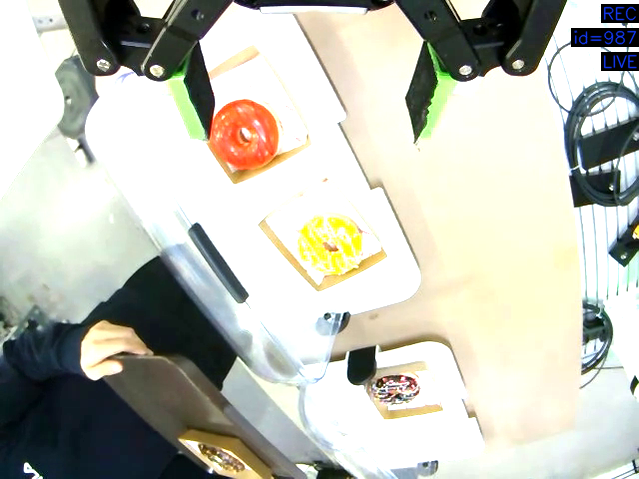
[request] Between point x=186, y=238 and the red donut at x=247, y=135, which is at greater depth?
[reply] the red donut at x=247, y=135
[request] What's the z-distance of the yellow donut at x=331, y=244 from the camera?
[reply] 504 mm
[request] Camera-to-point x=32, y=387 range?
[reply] 427 mm
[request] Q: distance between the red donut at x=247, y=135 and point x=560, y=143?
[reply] 419 mm
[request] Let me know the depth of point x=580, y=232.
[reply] 583 mm
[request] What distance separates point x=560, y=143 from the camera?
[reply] 395 mm
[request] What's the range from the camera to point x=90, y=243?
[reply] 1928 mm
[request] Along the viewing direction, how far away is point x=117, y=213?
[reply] 1752 mm
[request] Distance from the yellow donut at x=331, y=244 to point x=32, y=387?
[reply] 563 mm
